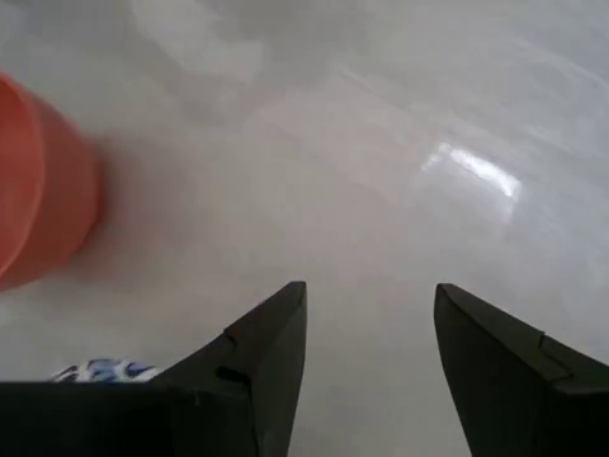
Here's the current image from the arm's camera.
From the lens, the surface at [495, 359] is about 2.7 inches away.
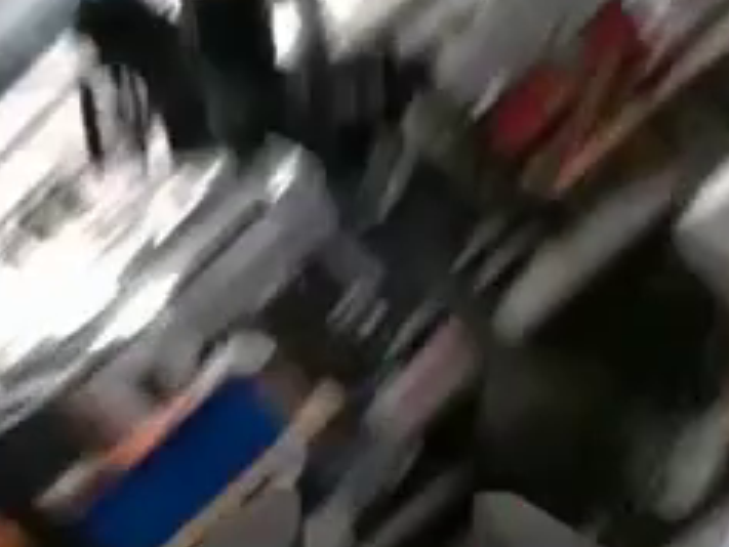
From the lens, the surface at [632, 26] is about 171.8 inches away.
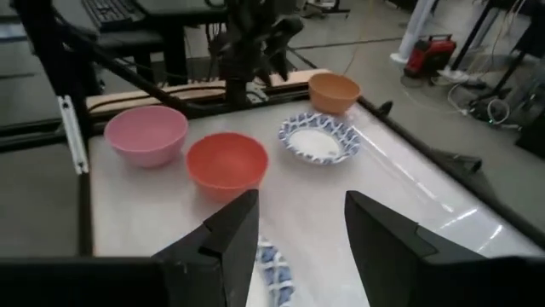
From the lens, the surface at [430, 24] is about 125.9 inches away.
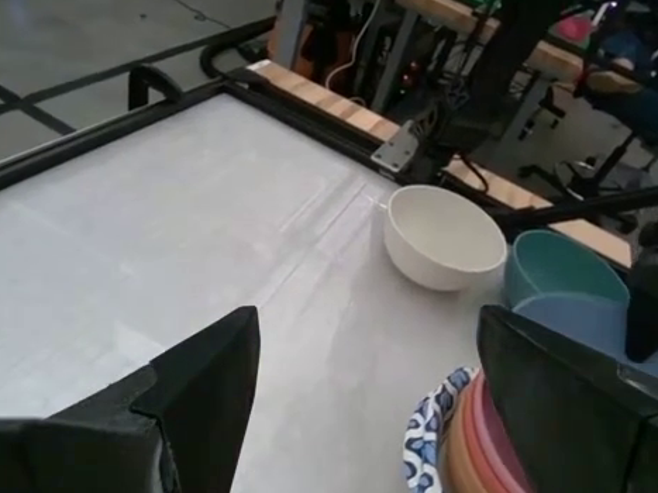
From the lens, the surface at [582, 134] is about 129.9 inches away.
